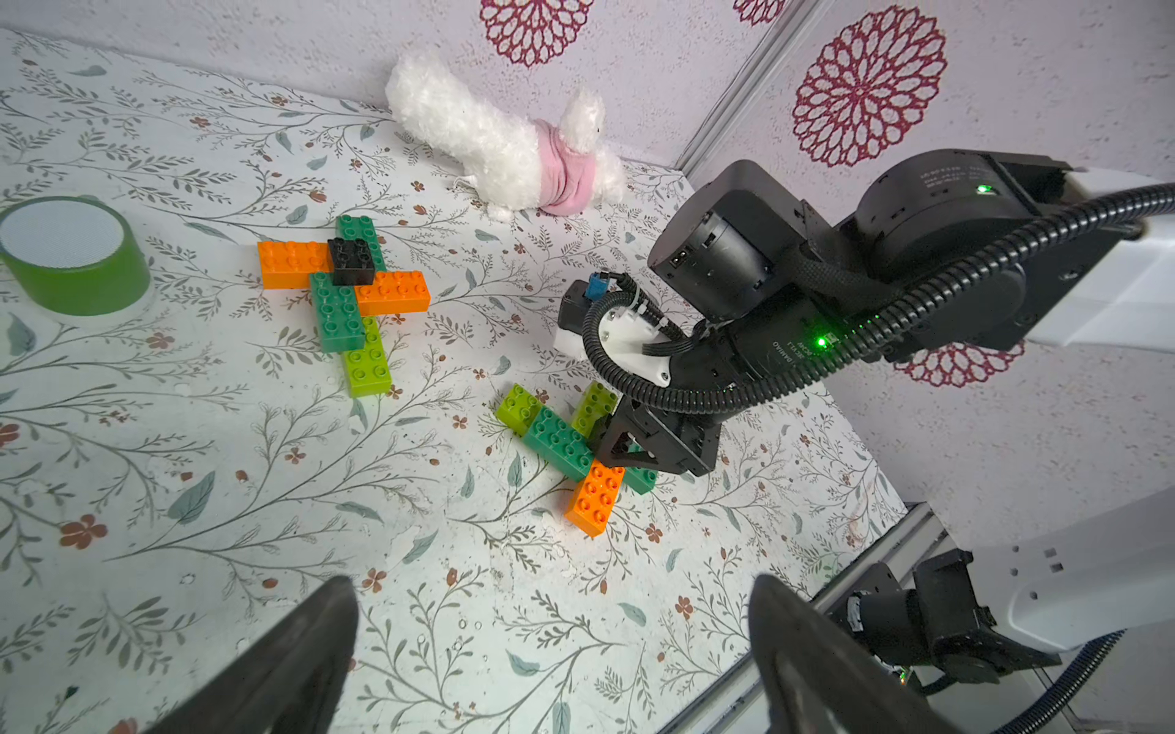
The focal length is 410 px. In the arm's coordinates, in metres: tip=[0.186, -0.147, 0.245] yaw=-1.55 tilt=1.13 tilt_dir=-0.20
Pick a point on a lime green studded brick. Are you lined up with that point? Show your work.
Lime green studded brick: pixel (520, 406)
Going straight down, the gripper lands at: (406, 643)
Gap right in the picture ~ 0.065 m
Gap up in the picture ~ 0.177 m
Picture right, in the arm's axes = (cos(yaw), sin(yaw)) = (cos(-1.55), sin(-1.55)) = (0.021, -1.000)
Picture up, in the arm's axes = (-sin(yaw), cos(yaw)) = (1.000, 0.021)
Move = gap right * picture right + gap up * picture up = 0.065 * (0.021, -1.000) + 0.177 * (1.000, 0.021) = (0.178, -0.061) m
Goal = tip + move = (0.186, -0.147) + (0.178, -0.061) = (0.364, -0.208) m
Distance to move = sqrt(0.178**2 + (-0.061)**2) = 0.188 m
Lined up (within 0.02 m)? 0.188 >= 0.02, so no
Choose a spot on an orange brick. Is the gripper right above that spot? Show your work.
Orange brick: pixel (593, 500)
Going straight down, the gripper lands at: (406, 643)
Gap right in the picture ~ 0.131 m
Gap up in the picture ~ 0.098 m
Picture right, in the arm's axes = (cos(yaw), sin(yaw)) = (cos(-1.55), sin(-1.55)) = (0.021, -1.000)
Picture up, in the arm's axes = (-sin(yaw), cos(yaw)) = (1.000, 0.021)
Move = gap right * picture right + gap up * picture up = 0.131 * (0.021, -1.000) + 0.098 * (1.000, 0.021) = (0.101, -0.129) m
Goal = tip + move = (0.186, -0.147) + (0.101, -0.129) = (0.287, -0.276) m
Distance to move = sqrt(0.101**2 + (-0.129)**2) = 0.164 m
Lined up (within 0.02 m)? 0.164 >= 0.02, so no
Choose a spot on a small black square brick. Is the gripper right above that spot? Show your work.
Small black square brick: pixel (352, 261)
Going straight down, the gripper lands at: (406, 643)
Gap right in the picture ~ -0.102 m
Gap up in the picture ~ 0.250 m
Picture right, in the arm's axes = (cos(yaw), sin(yaw)) = (cos(-1.55), sin(-1.55)) = (0.021, -1.000)
Picture up, in the arm's axes = (-sin(yaw), cos(yaw)) = (1.000, 0.021)
Move = gap right * picture right + gap up * picture up = -0.102 * (0.021, -1.000) + 0.250 * (1.000, 0.021) = (0.248, 0.107) m
Goal = tip + move = (0.186, -0.147) + (0.248, 0.107) = (0.434, -0.040) m
Distance to move = sqrt(0.248**2 + 0.107**2) = 0.270 m
Lined up (within 0.02 m)? 0.270 >= 0.02, so no
